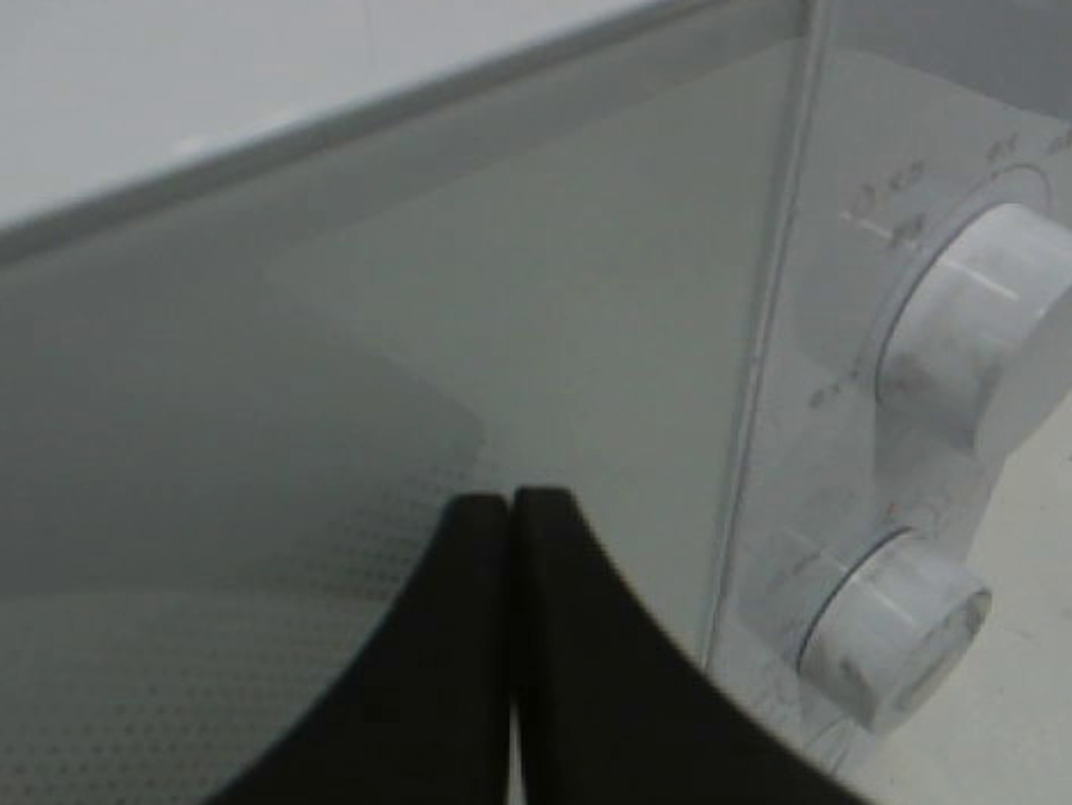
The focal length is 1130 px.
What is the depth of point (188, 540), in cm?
11.0
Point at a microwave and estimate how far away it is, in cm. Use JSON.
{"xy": [268, 222], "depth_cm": 10.0}
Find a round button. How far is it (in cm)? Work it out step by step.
Pixel: (1000, 330)
Edges: (941, 435), (1057, 225)
Size in the image = √((1057 − 941)² + (435 − 225)²) = 240 px
Actual size ≈ 4.3 cm
Distance = focal length × actual size ÷ size in the image = 1130 × 4.3 ÷ 240 = 20.2 cm
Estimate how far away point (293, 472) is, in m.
0.116
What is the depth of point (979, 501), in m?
0.313
